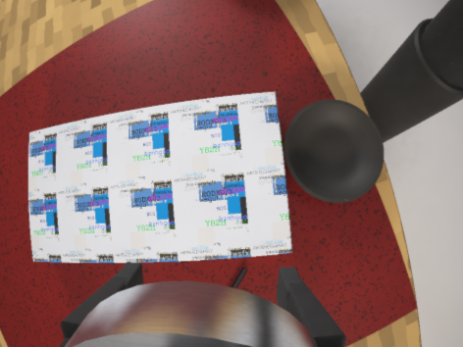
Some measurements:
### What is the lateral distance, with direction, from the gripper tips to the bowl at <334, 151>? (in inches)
right by 3.8 in

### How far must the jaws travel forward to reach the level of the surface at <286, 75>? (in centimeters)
12.5 cm

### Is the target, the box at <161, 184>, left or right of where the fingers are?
left

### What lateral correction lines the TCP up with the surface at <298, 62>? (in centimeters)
right by 7.3 cm

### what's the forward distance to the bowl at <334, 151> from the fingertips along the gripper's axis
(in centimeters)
10.0 cm

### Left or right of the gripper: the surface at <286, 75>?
right

